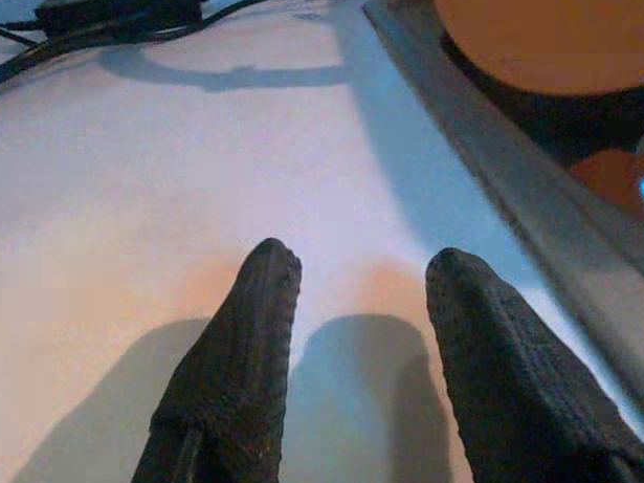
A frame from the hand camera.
Which is further into the scene, the point at x=25, y=462 or the point at x=115, y=334?
The point at x=115, y=334, by depth.
Which is further into the scene, the point at x=453, y=387 or the point at x=284, y=91?
The point at x=284, y=91, by depth.
Which is further into the scene, the point at x=276, y=102 or the point at x=359, y=272?
The point at x=276, y=102, by depth.
The point at x=349, y=311 — depth? A rough figure will do.
Roughly 12 centimeters.
Estimate the true distance between the point at x=115, y=334 and the point at x=359, y=272. A rough figure will do.
About 7 centimeters apart.
Roughly how far is the point at x=453, y=387 from the point at x=284, y=91 in the actual scene? A rough figure will do.
The distance is about 19 centimeters.
